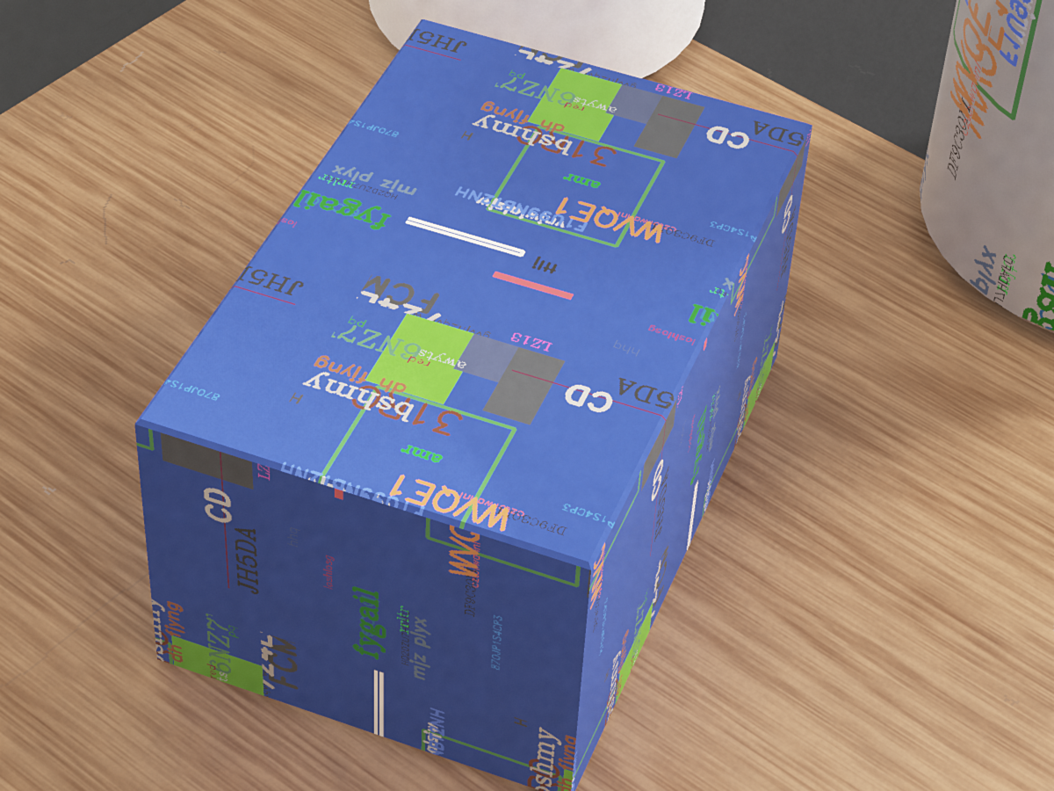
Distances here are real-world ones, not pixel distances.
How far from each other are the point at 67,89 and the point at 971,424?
21.6 centimetres

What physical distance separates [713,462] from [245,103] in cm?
15.5

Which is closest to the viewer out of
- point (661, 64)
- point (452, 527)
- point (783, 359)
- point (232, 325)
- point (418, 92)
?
point (452, 527)

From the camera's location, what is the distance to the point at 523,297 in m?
0.44

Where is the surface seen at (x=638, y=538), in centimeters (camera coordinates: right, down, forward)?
(1.9, 2.4, 43.0)

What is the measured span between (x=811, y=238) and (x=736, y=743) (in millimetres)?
138

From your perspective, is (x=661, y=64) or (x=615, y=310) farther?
(x=661, y=64)

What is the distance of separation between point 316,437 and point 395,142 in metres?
0.08

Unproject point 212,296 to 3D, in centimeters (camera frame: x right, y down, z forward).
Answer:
(-6.5, -2.0, 52.8)

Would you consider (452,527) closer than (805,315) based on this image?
Yes

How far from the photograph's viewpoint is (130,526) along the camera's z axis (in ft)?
1.58

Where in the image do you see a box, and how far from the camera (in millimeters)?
[472,402], 422 millimeters

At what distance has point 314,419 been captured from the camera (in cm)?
41.7

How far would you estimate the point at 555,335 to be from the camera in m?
0.43

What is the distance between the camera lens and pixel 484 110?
18.73 inches

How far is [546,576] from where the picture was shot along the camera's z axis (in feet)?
1.32

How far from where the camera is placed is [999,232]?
20.32 inches

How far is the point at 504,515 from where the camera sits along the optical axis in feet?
1.33
